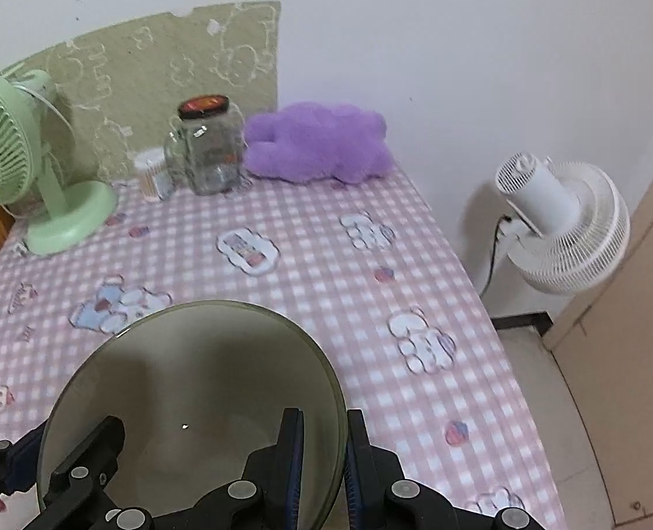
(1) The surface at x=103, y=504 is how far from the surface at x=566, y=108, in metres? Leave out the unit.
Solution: 0.917
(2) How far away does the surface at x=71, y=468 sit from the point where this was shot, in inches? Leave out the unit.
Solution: 3.6
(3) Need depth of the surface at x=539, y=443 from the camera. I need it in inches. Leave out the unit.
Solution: 10.9
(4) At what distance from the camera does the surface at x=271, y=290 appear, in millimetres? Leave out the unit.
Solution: 392
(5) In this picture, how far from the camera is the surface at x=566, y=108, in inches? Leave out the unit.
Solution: 24.0
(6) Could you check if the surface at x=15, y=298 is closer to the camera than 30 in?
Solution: Yep
